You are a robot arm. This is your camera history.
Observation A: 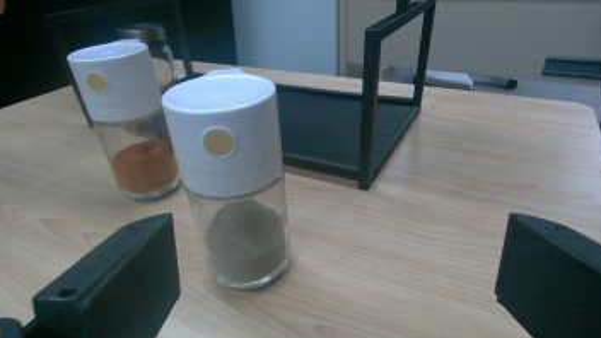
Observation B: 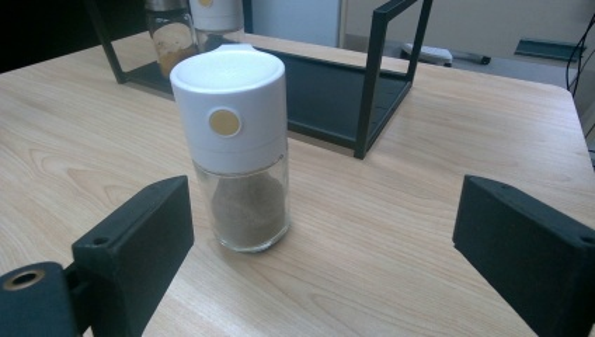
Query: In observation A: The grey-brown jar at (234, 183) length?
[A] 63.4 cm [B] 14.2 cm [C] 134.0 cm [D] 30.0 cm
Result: B
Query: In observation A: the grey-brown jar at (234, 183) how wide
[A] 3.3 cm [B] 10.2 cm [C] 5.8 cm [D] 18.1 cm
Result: C
